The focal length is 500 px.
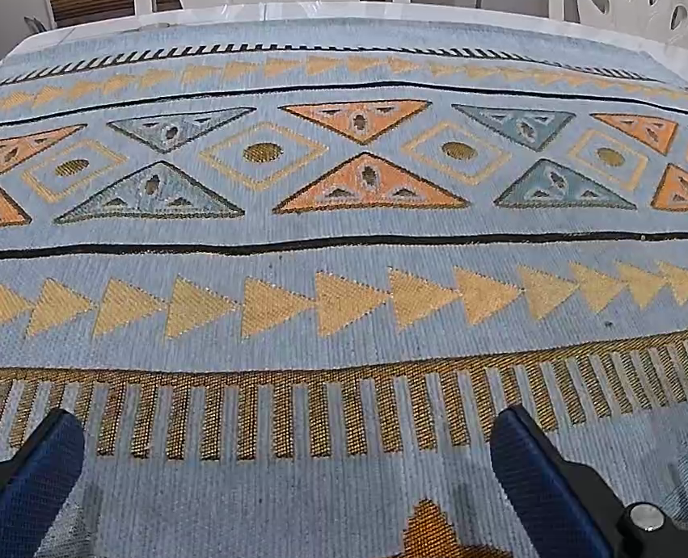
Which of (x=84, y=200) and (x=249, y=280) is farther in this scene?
(x=84, y=200)

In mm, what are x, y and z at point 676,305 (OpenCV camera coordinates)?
(150, 12, 188)

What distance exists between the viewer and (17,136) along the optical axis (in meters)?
0.249

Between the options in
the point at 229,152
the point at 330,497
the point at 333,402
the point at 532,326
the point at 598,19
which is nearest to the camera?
the point at 330,497

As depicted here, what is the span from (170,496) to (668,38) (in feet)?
2.885

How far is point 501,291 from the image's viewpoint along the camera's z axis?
18.8 cm

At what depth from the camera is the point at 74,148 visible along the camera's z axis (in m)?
0.240

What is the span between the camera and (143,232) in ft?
0.645

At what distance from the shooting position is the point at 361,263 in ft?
0.633

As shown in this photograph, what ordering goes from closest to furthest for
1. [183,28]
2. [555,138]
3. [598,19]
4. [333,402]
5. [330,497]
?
1. [330,497]
2. [333,402]
3. [555,138]
4. [183,28]
5. [598,19]

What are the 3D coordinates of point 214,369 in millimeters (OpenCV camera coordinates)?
(-42, 30, 157)

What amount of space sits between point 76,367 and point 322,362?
8.4cm

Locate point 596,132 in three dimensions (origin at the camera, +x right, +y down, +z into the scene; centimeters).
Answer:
(16.2, -9.1, 27.9)

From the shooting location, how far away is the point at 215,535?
119mm

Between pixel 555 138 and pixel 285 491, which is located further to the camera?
pixel 555 138

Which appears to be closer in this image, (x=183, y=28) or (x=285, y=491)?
(x=285, y=491)

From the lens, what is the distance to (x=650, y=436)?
0.146 m

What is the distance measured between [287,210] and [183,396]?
96 millimetres

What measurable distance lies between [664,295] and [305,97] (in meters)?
0.218

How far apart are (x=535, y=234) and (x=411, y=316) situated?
0.079 metres

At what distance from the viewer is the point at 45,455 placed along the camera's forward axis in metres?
0.086

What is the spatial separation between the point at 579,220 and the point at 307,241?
5.16 inches

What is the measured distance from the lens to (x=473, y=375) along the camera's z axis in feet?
0.528
